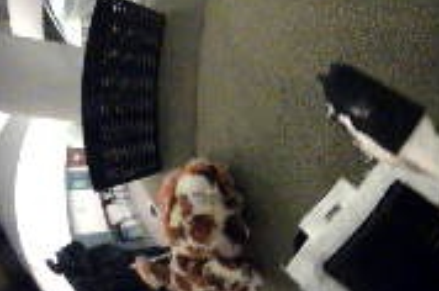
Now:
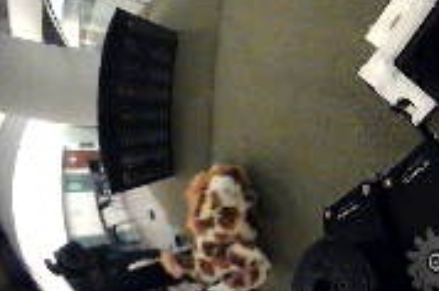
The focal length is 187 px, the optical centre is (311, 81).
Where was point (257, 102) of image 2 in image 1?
[242, 88]
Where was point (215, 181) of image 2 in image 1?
[186, 182]
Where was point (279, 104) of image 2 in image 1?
[266, 90]
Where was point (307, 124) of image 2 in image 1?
[298, 114]
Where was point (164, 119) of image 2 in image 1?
[149, 111]
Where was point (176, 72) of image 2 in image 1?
[163, 61]
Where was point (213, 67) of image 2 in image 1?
[197, 52]
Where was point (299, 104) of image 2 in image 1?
[289, 90]
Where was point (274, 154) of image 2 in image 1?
[261, 151]
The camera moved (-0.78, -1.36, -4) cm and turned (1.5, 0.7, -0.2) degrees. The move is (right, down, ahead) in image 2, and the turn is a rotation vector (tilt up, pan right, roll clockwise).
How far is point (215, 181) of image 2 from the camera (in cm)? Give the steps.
In image 1: (186, 182)
Lens distortion: too large to triangulate
Depth by eye ≈ 15.1 cm
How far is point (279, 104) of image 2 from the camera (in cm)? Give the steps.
In image 1: (266, 90)
Lens distortion: small
With the camera's turn undone = (266, 90) rotated by (-1.5, -0.7, 0.2) degrees = (263, 95)
Shift in x = 263 - 279 = -16 px
Pixels from centre = 263 - 311 = -48 px
Depth = (focal length * move right - pixels from centre * move ahead) / shift = (187 * (-0.78) - (-48) * (-4)) / (-16) = (-145.86 - 192) / (-16) = -337.86 / (-16) = 21.1 cm
